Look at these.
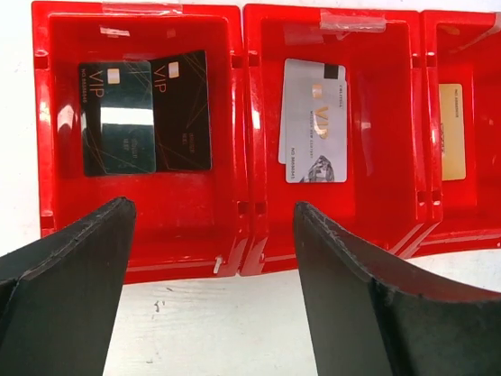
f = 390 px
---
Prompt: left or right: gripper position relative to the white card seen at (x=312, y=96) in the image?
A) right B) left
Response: B) left

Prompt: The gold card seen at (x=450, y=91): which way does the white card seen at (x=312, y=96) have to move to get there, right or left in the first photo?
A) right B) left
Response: A) right

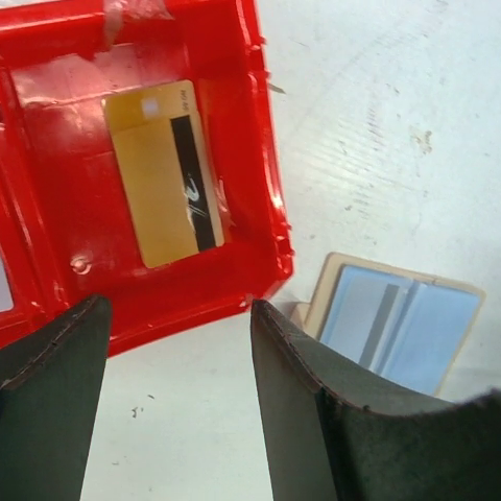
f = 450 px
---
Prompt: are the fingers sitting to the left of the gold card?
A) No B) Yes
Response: A) No

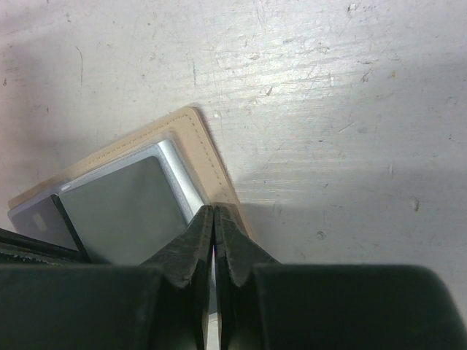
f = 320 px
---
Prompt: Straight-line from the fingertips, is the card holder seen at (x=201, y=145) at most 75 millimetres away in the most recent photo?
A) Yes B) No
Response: A) Yes

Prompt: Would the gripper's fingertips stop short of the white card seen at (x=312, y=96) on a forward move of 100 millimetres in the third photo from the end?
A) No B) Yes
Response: B) Yes

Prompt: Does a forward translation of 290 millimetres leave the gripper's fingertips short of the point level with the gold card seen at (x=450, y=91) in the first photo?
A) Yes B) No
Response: B) No

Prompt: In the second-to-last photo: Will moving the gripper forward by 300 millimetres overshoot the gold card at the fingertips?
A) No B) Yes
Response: B) Yes

